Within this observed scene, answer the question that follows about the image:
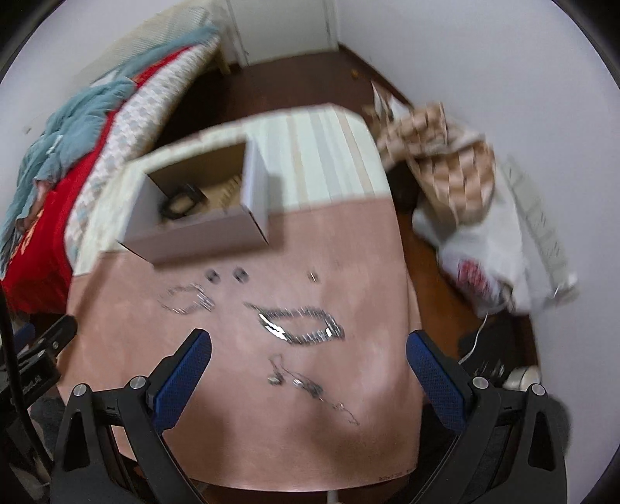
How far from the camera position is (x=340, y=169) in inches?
12.06

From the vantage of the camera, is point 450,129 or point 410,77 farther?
point 410,77

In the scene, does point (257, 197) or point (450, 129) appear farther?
point (450, 129)

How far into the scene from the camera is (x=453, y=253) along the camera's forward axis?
0.570 meters

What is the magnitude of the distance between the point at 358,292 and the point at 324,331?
53 millimetres

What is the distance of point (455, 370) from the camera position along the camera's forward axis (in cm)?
6.9

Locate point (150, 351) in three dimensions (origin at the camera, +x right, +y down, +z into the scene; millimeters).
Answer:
(-198, 109, 238)

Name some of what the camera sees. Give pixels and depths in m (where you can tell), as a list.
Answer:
- tiny earring [313, 276]: 0.252 m
- open cardboard box [202, 233]: 0.236 m
- checkered cloth [450, 155]: 0.559 m
- white plastic bag [488, 248]: 0.481 m
- smaller chain bracelet [186, 299]
- large sparkly bracelet [306, 322]

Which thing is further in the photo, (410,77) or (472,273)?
(410,77)

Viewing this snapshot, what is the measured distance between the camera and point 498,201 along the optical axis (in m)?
0.516

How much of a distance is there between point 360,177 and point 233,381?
28.9 centimetres

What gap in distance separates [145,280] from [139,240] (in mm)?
78

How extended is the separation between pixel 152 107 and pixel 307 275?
0.827 meters

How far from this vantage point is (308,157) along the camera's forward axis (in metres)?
0.322

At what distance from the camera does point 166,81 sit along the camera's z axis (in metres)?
0.659

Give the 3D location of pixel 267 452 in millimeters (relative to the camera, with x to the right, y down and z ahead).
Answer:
(-41, 190, 182)

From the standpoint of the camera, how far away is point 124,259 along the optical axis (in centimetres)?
29.8

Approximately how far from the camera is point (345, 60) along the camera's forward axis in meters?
1.404
